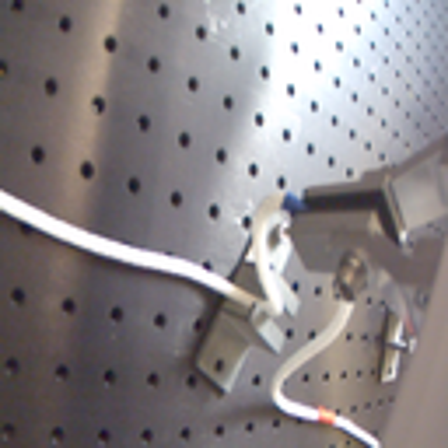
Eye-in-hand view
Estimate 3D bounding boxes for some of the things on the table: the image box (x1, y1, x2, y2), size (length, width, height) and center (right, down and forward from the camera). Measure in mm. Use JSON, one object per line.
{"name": "metal bracket", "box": [196, 301, 284, 392], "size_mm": [38, 31, 29], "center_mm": [9, 54, 203]}

